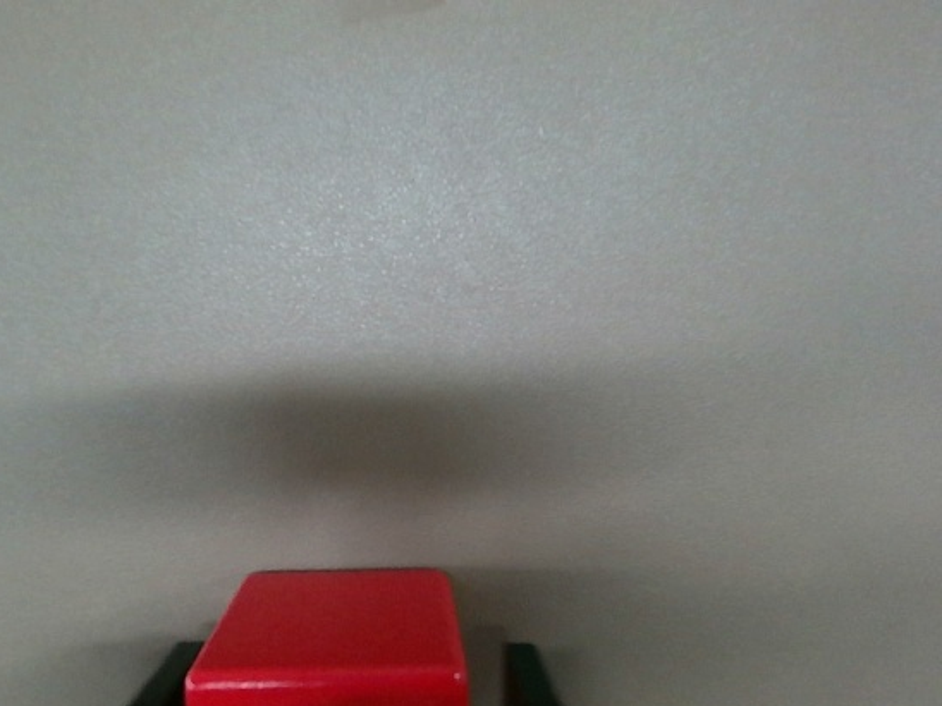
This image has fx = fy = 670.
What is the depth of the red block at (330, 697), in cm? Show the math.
True span ≈ 4.8 cm
Edges: (186, 697), (466, 697)
Span in the image = 466 − 186 = 280 px
Distance from the camera = focal length × true span / span in the image = 670 × 4.8 / 280 = 11.5 cm
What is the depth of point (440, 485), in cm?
15.7
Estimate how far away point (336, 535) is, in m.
0.16
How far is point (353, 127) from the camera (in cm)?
14.7
